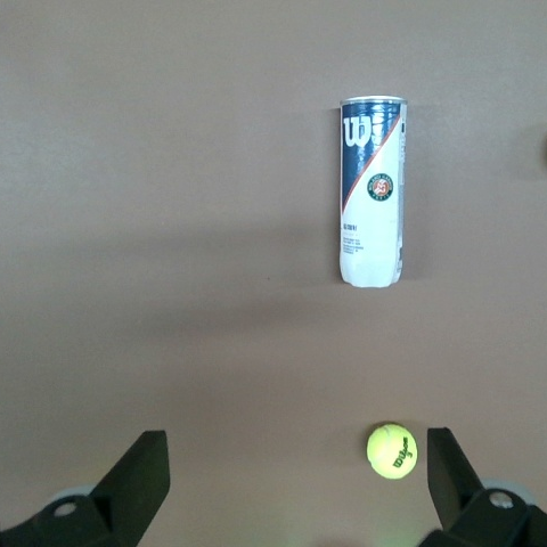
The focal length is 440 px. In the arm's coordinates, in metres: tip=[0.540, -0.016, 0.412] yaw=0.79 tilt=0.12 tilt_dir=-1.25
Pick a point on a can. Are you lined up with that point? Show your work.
Can: at (372, 120)
Spot straight below the gripper: (333, 250)
Offset right in the image ≈ 0.044 m
Offset up in the image ≈ 0.152 m
Image right, in the arm's axes = (cos(yaw), sin(yaw)) = (cos(0.79), sin(0.79)) = (0.704, 0.710)
Image up, in the arm's axes = (-sin(yaw), cos(yaw)) = (-0.710, 0.704)
Move = offset right · image right + offset up · image up = 0.044 · (0.704, 0.710) + 0.152 · (-0.710, 0.704) = (-0.077, 0.138) m
New position = tip + move = (0.540, -0.016) + (-0.077, 0.138) = (0.463, 0.122) m
Distance to move = √((-0.077)² + 0.138²) = 0.158 m
Lined up (within 0.02 m)? 0.158 ≥ 0.02, so no
